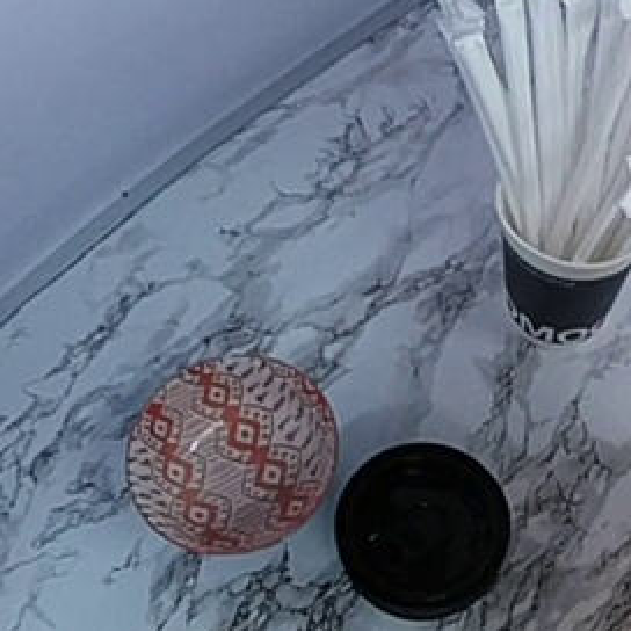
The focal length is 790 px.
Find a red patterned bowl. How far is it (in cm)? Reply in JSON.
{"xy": [233, 455], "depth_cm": 46.5}
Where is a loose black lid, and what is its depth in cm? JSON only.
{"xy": [423, 527], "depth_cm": 41.0}
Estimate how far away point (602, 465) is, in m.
0.447
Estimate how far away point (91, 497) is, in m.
0.474
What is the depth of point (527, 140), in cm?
37.5
